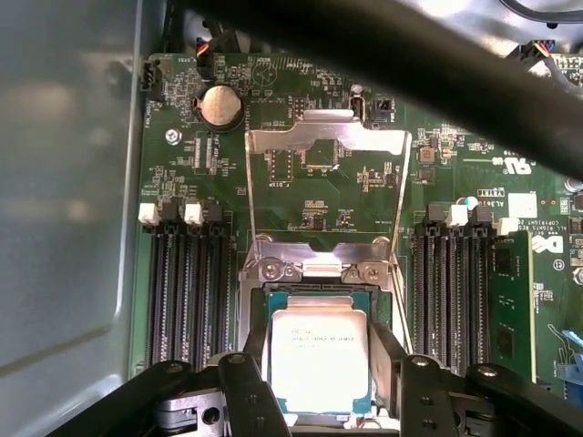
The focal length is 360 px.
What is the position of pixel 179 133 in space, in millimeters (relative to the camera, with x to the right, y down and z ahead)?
(-55, -44, 176)

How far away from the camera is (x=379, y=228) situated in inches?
6.67

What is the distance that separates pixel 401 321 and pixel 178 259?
107 millimetres

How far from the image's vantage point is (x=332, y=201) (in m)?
0.171

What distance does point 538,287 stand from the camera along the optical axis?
0.165 metres

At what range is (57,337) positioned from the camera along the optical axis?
124mm

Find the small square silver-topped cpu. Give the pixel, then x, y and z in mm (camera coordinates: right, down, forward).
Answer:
(320,350), at (12, 55, 153)

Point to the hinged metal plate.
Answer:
(323, 127)

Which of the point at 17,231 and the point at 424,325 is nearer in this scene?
the point at 17,231

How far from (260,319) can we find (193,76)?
12.4cm

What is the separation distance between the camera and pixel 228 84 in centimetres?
17.8

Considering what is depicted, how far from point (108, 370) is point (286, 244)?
96 mm

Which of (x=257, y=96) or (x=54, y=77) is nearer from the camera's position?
(x=54, y=77)

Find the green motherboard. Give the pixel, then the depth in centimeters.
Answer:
(186,155), 17.6 centimeters

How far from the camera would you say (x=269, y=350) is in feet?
0.492

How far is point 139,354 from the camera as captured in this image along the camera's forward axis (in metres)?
0.167

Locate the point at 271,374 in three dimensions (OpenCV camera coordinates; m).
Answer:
(-0.009, 0.064, 0.152)

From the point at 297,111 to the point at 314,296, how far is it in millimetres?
89

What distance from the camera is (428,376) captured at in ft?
0.331

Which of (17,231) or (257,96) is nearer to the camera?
(17,231)
